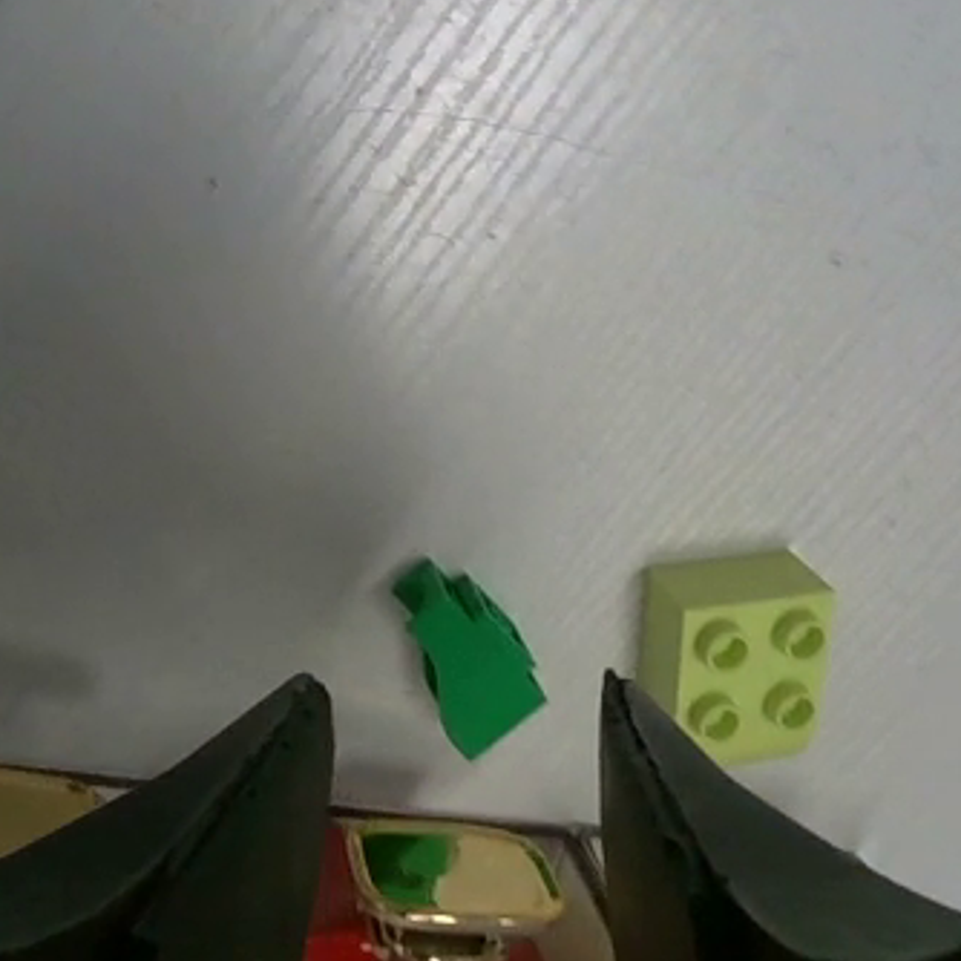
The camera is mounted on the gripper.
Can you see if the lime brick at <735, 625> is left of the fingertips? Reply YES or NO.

NO

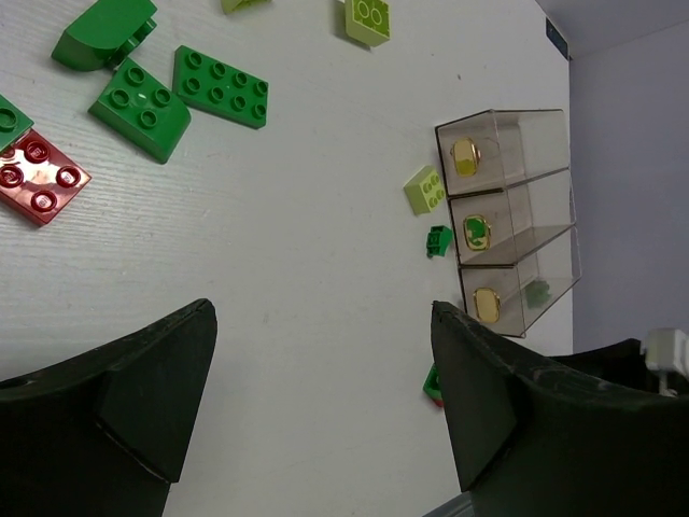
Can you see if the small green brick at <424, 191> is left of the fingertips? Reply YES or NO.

NO

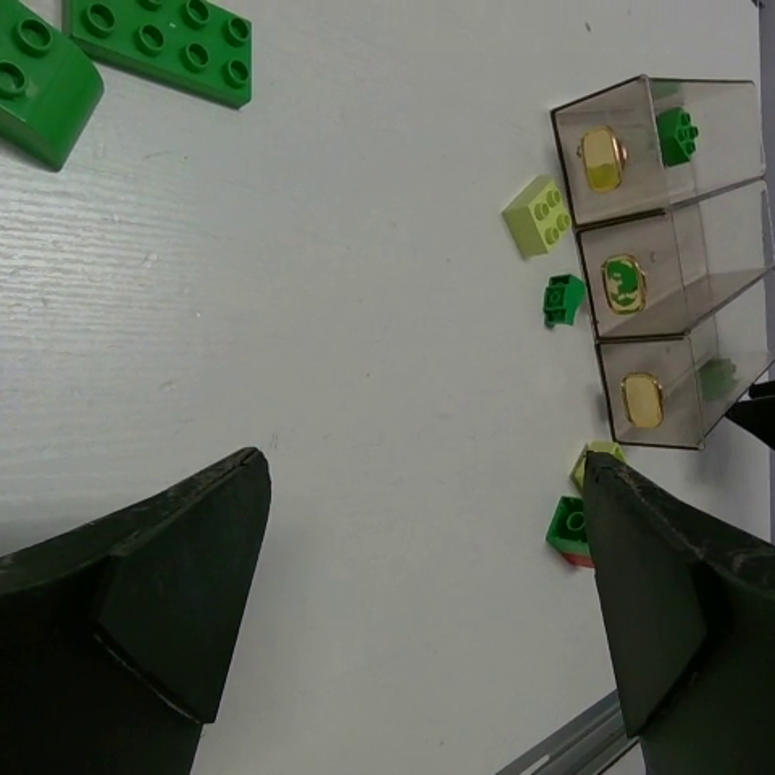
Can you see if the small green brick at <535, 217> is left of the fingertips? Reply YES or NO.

NO

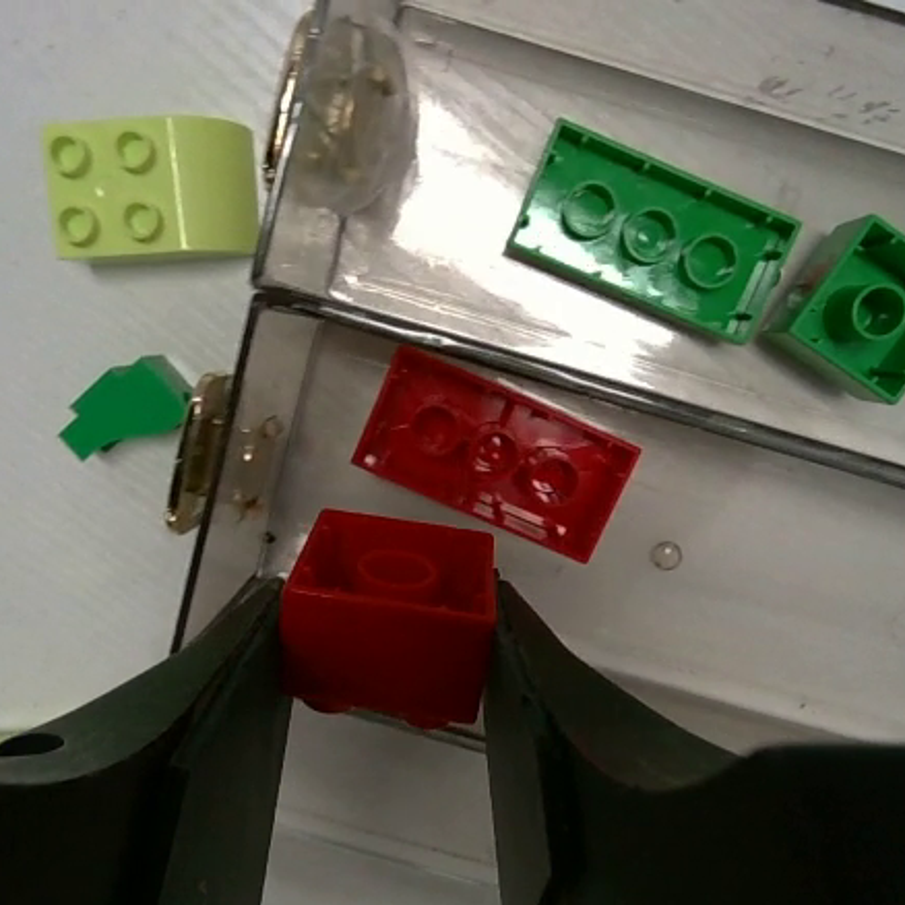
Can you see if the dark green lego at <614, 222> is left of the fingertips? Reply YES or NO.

NO

